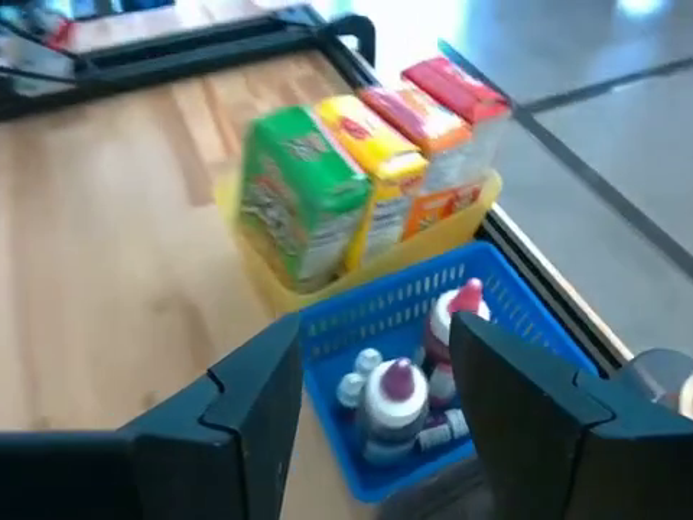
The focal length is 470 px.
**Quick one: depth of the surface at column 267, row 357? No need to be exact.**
Roughly 3 inches.

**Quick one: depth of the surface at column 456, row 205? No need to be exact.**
Roughly 13 inches.

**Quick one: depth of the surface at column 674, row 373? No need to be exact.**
Roughly 10 inches.

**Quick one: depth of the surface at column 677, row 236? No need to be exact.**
Roughly 60 inches.

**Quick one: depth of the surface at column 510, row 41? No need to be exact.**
Roughly 91 inches.

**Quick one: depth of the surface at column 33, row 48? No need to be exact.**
Roughly 19 inches.

